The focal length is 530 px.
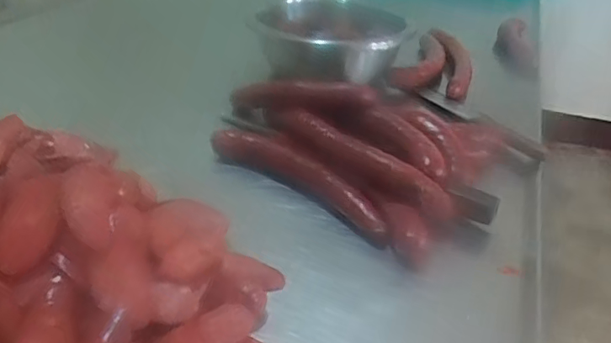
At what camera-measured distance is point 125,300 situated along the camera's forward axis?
0.412 meters

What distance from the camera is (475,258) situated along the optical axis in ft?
1.853

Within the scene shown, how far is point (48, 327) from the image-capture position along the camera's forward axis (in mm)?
389

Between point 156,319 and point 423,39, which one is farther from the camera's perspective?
point 423,39

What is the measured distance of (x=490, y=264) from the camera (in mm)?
560

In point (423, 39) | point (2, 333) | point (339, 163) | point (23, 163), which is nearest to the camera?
point (2, 333)

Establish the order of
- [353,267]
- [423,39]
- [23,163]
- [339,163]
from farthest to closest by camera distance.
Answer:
[423,39], [339,163], [353,267], [23,163]

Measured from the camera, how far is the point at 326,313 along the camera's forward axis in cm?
48.0

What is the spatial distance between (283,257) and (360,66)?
15.83 inches

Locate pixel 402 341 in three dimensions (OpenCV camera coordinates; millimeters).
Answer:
(86, 151, 471)

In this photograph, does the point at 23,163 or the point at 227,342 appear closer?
the point at 227,342

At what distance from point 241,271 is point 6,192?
20.5 centimetres

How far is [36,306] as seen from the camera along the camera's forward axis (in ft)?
1.302

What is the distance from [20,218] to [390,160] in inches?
14.09

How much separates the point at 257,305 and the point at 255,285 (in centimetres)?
2.2

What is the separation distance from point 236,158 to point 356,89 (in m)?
0.178

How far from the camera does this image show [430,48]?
1040 mm

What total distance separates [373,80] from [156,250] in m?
0.511

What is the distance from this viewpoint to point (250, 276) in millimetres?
490

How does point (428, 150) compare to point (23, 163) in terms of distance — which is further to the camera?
point (428, 150)

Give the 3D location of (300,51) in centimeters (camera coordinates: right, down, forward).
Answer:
(-0.7, -18.7, 82.7)

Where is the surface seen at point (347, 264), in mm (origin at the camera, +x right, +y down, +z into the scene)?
(42, 94, 534)

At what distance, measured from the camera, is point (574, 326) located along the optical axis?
5.603 feet
